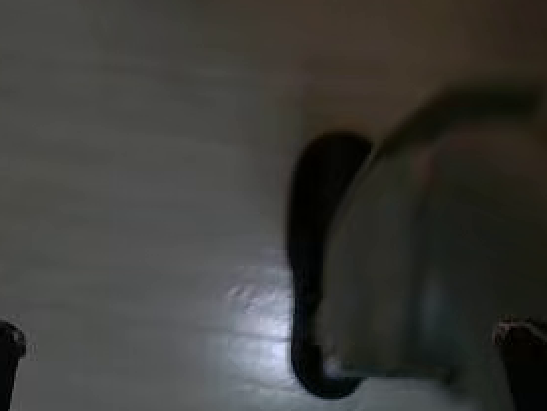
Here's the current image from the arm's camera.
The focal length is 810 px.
Along the camera's viewing axis, pixel x=278, y=274 is 616 millimeters out.
Along the camera's viewing axis, pixel x=173, y=346 is 620 millimeters out.
Along the camera's viewing axis, pixel x=167, y=179 is 610 millimeters out.
Along the camera's viewing axis, pixel x=8, y=237 is 613 millimeters out.
Along the camera's viewing axis, pixel x=217, y=402 is 623 millimeters out.
